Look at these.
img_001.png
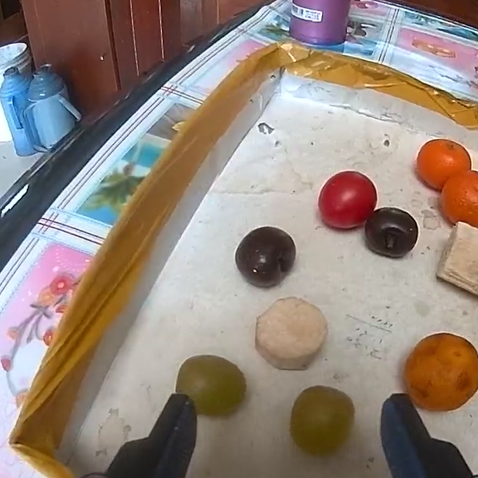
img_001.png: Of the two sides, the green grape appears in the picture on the right.
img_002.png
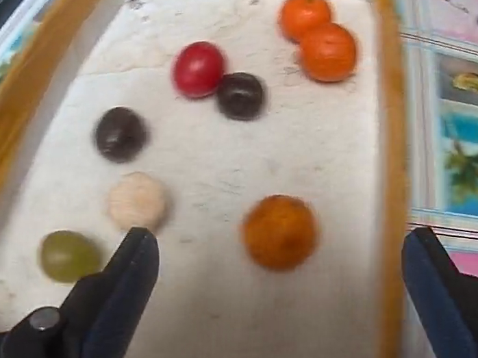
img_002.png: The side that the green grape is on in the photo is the left.
